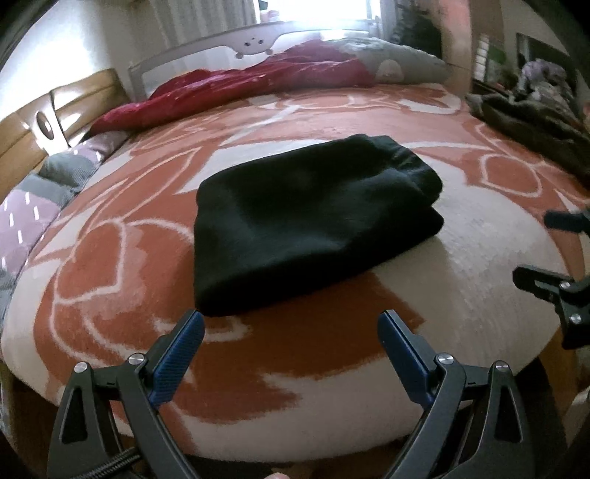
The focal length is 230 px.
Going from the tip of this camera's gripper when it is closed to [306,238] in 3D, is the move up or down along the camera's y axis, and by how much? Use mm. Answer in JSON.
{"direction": "up", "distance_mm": 42}

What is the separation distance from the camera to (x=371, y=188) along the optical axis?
214 millimetres

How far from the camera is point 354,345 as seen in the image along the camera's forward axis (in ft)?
0.560

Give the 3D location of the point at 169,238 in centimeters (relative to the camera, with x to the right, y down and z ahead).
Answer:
(-16.9, -1.3, 29.0)

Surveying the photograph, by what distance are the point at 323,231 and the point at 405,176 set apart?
4.41 inches

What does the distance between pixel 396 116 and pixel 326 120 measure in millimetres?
203

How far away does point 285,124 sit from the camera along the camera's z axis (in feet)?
1.711

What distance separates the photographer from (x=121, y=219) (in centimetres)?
34.8

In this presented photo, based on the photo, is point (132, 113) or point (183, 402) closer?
point (183, 402)

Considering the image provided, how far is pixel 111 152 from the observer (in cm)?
73.7

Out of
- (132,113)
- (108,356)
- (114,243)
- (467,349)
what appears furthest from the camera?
(132,113)

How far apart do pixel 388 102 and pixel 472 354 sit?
0.762 m

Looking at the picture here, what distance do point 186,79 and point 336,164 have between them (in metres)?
1.549

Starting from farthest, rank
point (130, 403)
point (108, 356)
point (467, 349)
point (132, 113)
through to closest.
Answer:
point (132, 113), point (108, 356), point (467, 349), point (130, 403)

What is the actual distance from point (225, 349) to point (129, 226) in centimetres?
29.2

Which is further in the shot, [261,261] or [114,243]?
[114,243]

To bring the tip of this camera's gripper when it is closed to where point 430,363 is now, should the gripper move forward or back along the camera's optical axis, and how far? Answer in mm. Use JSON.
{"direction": "back", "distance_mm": 64}

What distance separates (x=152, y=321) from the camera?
20.5 cm

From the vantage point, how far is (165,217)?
326 millimetres

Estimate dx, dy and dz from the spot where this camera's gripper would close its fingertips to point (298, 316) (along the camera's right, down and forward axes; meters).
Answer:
(0.007, 0.025, 0.065)

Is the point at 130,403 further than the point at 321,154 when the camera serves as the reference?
No

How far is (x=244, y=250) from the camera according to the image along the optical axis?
0.192 m

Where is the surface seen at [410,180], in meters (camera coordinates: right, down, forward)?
(0.122, -0.069, 0.205)

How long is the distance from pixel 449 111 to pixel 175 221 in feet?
2.934

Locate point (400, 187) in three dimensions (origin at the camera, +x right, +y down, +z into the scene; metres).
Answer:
(0.107, -0.059, 0.201)

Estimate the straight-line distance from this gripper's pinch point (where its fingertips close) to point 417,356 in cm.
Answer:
7.7

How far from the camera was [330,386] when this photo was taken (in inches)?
5.99
